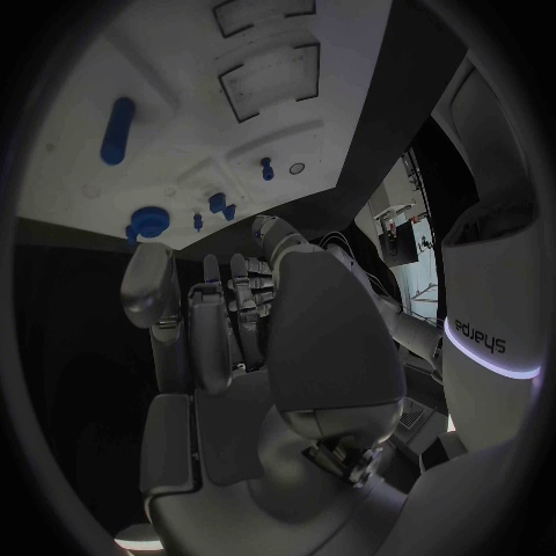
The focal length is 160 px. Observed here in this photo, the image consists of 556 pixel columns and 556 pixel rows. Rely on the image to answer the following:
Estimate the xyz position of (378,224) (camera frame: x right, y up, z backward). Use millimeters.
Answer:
(1301, 534, -1658)

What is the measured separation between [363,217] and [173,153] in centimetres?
178.9

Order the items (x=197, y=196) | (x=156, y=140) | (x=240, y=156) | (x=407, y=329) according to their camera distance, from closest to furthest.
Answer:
(x=156, y=140) → (x=240, y=156) → (x=197, y=196) → (x=407, y=329)

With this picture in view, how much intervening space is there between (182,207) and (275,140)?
0.153 m

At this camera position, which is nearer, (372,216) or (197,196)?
(197,196)

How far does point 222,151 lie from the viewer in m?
0.140

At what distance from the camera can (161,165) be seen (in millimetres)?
119

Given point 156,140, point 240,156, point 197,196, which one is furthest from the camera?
point 197,196

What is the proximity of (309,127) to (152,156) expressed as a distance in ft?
0.532

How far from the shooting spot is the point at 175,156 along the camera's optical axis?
12.0 cm

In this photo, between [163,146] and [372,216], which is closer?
[163,146]

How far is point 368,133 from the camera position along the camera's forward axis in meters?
0.154

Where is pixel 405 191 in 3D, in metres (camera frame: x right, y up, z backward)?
(1.449, 0.755, -1.252)

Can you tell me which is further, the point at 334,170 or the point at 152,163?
the point at 334,170

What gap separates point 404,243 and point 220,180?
1923mm

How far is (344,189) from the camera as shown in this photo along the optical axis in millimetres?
308

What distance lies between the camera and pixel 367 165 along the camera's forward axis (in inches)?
8.94

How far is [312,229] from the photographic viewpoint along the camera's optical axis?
563mm

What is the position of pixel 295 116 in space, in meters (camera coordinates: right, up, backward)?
(0.021, 0.126, -0.121)

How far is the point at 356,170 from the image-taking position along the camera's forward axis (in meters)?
0.242

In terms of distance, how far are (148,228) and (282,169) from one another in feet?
0.664

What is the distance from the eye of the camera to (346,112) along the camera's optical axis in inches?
4.82

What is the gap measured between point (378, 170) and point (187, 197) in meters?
0.350
